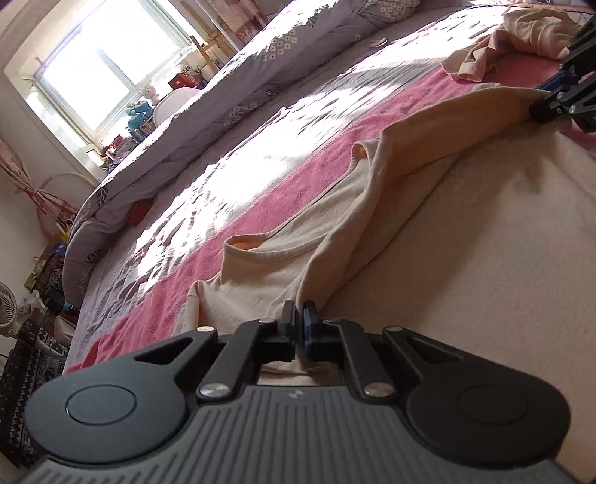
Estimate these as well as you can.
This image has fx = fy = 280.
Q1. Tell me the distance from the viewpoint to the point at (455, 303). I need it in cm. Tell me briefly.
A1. I'd estimate 12.8 centimetres.

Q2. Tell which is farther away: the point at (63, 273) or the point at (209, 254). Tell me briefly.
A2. The farther one is the point at (63, 273).

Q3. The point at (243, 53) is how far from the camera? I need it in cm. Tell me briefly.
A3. 81.9 centimetres, roughly.

